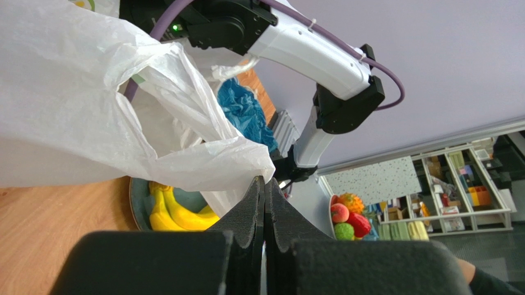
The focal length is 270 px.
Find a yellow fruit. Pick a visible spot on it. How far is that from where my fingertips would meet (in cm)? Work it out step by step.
Where the fingertips would meet: pixel (264, 184), depth ≈ 14.9 cm
Yellow fruit: pixel (349, 199), depth ≈ 107.0 cm
Ahead = object depth − fingertip depth = 107.0 − 14.9 = 92.1 cm
Right of the fingertips ≈ 33.5 cm
Down from the fingertips ≈ 17.9 cm
Total distance = √(ahead² + right² + down²) = √(92.1² + 33.5² + 17.9²) = 99.6 cm
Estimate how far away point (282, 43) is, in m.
0.311
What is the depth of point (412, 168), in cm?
251.8
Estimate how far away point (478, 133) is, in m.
0.826
